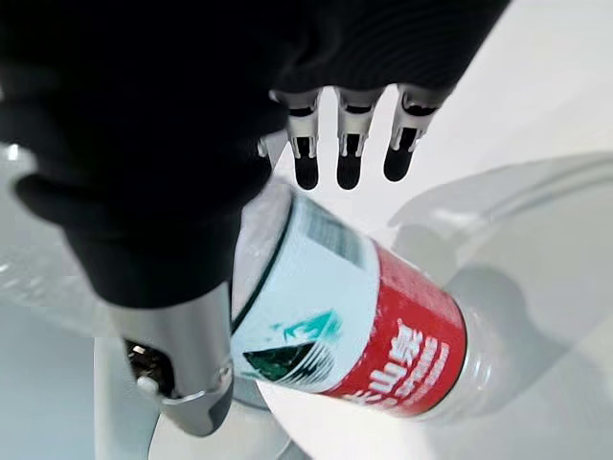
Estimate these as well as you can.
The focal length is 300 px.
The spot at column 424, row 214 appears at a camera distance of 20 cm.
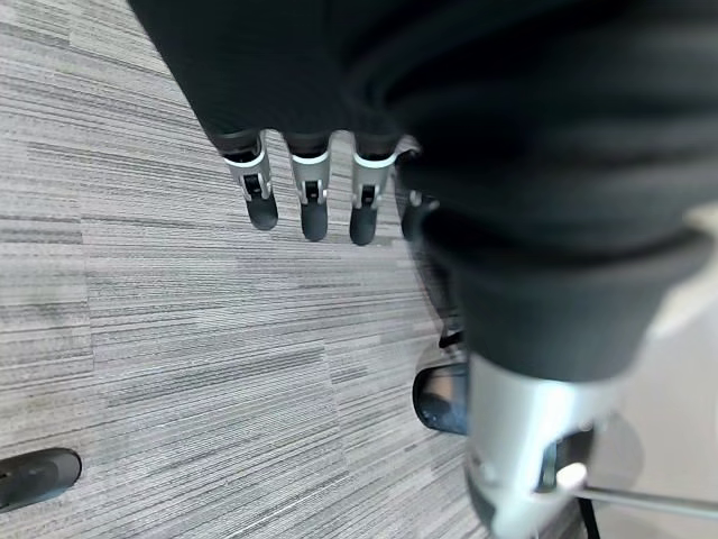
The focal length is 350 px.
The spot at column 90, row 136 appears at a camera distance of 55 cm.
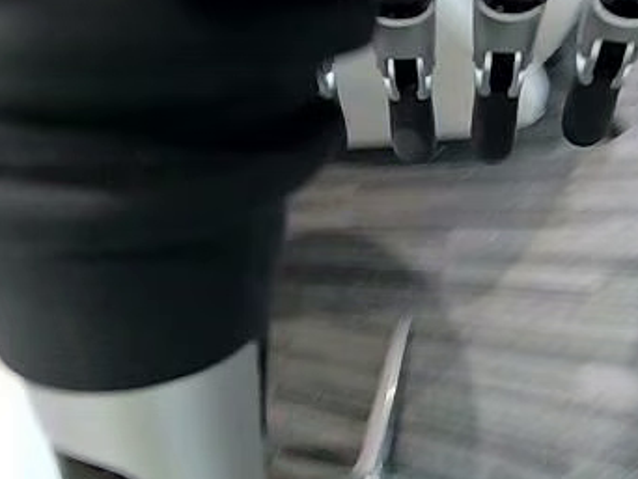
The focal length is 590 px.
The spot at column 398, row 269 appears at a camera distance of 85 cm.
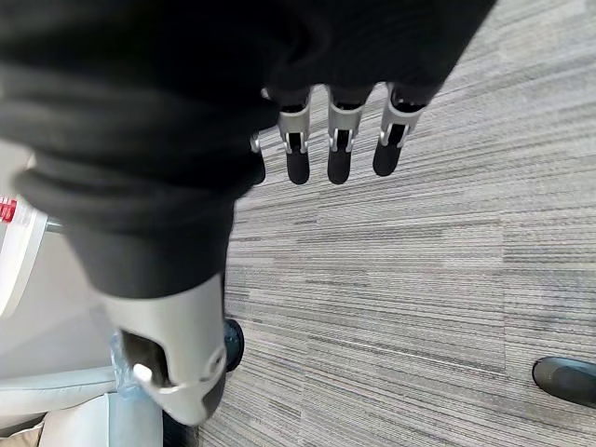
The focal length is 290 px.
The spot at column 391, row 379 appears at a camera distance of 64 cm.
